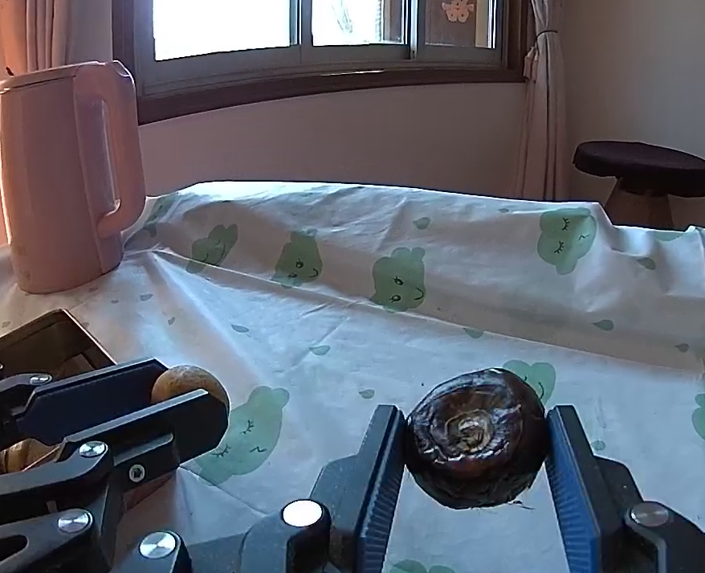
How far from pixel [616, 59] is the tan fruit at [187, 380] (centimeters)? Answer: My estimate is 248.8 centimeters.
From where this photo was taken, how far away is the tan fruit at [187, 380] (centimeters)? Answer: It's about 15.2 centimeters away.
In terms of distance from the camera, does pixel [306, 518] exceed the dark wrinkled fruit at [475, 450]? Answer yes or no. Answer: No.
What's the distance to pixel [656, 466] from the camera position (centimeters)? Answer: Its depth is about 18.6 centimeters.
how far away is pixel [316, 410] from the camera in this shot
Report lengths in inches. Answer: Its depth is about 10.2 inches.
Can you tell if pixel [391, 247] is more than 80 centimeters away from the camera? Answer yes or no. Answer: No.
